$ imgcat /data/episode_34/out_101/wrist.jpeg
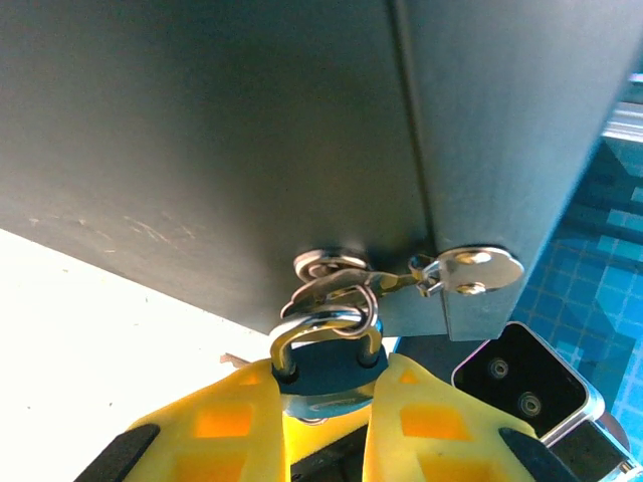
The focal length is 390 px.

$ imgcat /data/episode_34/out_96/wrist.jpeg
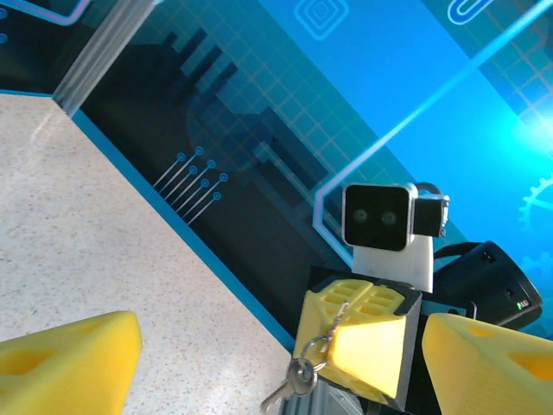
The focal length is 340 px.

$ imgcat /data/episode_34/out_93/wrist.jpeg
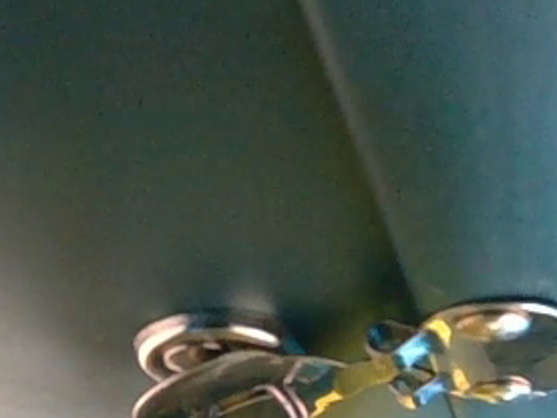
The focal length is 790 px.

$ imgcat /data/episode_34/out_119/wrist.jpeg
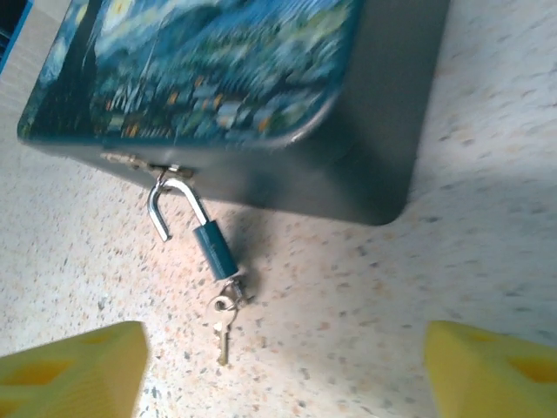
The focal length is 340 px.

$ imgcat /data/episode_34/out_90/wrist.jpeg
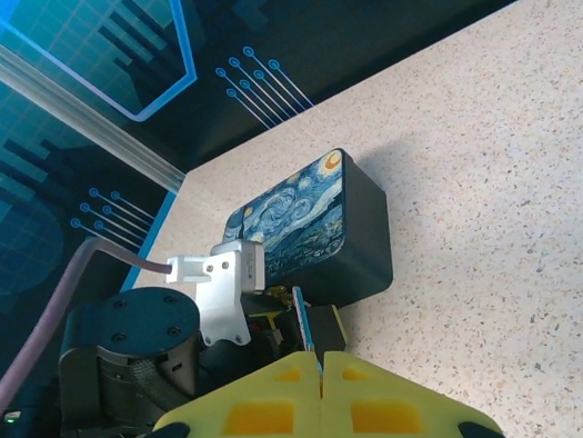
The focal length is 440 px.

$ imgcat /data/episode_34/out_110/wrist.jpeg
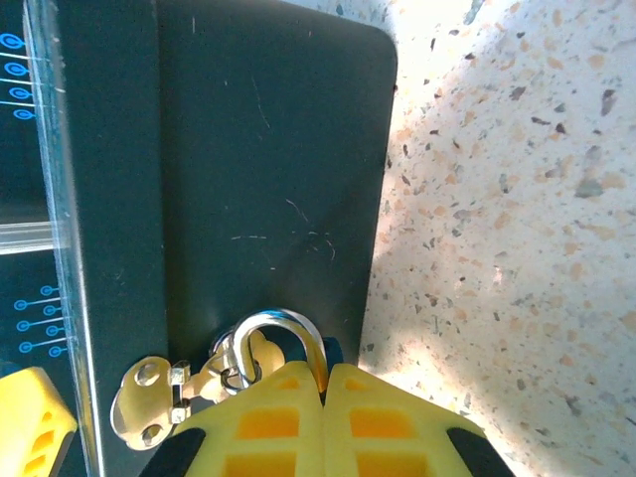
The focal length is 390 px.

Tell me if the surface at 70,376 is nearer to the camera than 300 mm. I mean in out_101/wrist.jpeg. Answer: yes
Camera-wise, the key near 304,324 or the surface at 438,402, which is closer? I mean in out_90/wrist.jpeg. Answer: Pretty sure it's the surface at 438,402.
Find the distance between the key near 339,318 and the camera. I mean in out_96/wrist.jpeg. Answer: Maybe 145 mm.
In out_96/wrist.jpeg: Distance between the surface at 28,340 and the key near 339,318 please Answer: Somewhere around 110 mm.
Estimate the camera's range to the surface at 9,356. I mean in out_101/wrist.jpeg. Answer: It's roughly 119 mm from the lens.
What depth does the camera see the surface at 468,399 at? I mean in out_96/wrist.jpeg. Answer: It's about 73 mm away.
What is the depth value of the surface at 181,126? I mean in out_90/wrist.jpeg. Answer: Maybe 872 mm.
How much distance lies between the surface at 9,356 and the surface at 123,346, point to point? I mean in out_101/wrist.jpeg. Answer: About 40 mm.
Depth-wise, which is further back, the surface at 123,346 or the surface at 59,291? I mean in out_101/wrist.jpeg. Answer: the surface at 123,346
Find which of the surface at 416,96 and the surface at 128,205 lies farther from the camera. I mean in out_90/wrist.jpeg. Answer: I'd go with the surface at 128,205.
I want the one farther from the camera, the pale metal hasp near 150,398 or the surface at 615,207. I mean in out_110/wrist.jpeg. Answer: The pale metal hasp near 150,398 lies farther out.
